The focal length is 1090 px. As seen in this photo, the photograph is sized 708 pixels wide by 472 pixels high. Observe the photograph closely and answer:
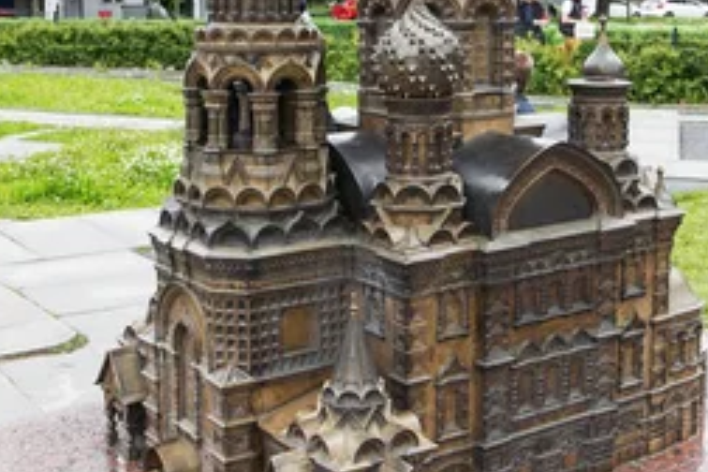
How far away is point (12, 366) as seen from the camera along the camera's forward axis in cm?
883

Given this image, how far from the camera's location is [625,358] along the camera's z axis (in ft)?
21.3

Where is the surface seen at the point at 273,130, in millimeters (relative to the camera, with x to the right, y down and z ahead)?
(-410, -544, 5607)

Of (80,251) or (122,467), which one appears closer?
(122,467)

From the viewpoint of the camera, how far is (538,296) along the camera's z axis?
6.05 meters

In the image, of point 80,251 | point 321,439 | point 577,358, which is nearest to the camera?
point 321,439

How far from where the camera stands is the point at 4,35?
34.7m

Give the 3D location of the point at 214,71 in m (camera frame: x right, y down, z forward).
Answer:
(-0.71, -0.84, 5.52)

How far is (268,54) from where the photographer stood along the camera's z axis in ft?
18.1

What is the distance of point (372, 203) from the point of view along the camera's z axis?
570 cm

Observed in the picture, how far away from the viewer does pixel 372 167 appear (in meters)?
5.99

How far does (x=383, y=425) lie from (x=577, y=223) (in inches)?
66.6

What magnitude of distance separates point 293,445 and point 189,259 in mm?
1079

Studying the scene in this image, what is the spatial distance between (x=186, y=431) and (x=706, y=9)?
52.2 metres

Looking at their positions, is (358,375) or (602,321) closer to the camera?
(358,375)

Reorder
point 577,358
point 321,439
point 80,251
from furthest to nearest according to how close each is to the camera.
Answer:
point 80,251 > point 577,358 > point 321,439

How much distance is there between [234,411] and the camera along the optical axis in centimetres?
565

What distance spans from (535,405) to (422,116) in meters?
1.80

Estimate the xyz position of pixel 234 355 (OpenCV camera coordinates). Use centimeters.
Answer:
(-61, 60, 566)

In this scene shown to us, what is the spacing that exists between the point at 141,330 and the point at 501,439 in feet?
7.32

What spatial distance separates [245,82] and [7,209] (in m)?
9.87

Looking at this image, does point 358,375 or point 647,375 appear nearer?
point 358,375

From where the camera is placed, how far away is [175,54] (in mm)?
32688
